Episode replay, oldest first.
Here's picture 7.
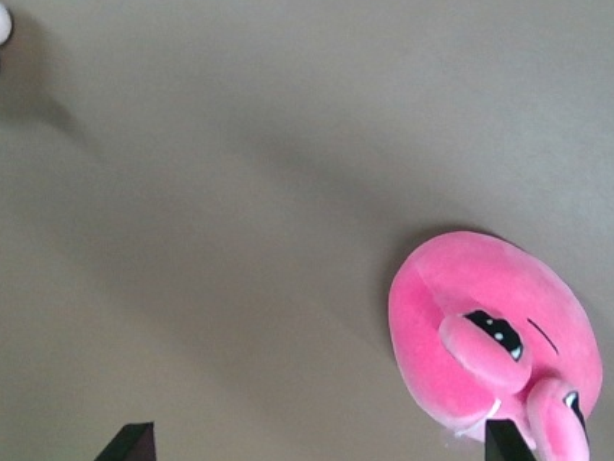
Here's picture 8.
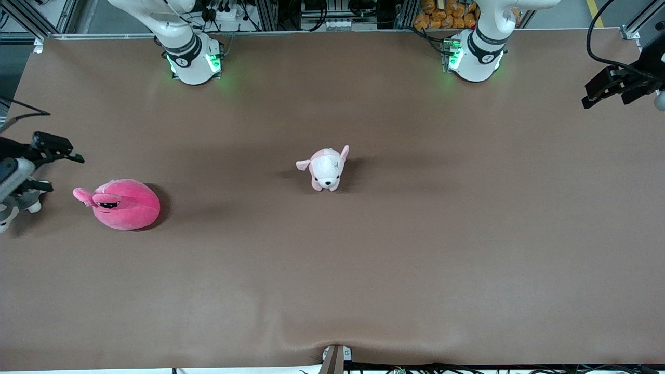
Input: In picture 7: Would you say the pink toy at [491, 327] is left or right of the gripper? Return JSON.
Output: {"answer": "right"}
